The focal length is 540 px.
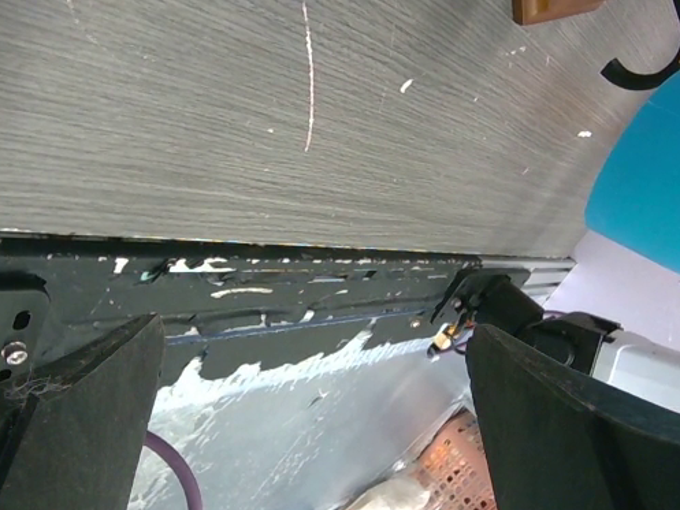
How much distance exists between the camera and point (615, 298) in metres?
0.830

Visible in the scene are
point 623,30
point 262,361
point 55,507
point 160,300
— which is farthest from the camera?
point 623,30

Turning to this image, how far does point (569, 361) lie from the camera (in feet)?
1.754

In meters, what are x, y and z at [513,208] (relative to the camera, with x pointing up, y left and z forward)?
(0.046, -0.173, 0.539)

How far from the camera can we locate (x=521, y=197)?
1.760 ft

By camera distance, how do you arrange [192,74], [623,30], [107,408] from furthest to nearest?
[623,30], [192,74], [107,408]

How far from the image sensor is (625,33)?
0.454m

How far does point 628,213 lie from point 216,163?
201 millimetres

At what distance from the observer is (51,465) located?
0.084 meters

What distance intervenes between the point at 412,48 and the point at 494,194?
226 millimetres

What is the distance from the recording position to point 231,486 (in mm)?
511

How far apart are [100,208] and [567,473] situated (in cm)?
20.4

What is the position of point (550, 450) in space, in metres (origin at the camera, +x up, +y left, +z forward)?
(-0.035, -0.038, 0.096)

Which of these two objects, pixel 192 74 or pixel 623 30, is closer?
pixel 192 74

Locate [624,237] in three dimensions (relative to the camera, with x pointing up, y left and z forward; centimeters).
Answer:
(0.9, -14.5, 27.7)

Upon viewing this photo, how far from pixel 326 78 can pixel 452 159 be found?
15.9 centimetres

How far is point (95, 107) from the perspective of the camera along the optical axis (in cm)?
19.7

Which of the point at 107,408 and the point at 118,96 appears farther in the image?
the point at 118,96

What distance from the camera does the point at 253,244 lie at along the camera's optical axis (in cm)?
31.2

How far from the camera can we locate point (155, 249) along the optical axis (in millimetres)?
262

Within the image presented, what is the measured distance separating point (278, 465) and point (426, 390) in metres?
0.271

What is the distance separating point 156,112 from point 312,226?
13.9cm

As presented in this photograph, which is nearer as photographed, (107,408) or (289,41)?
(107,408)
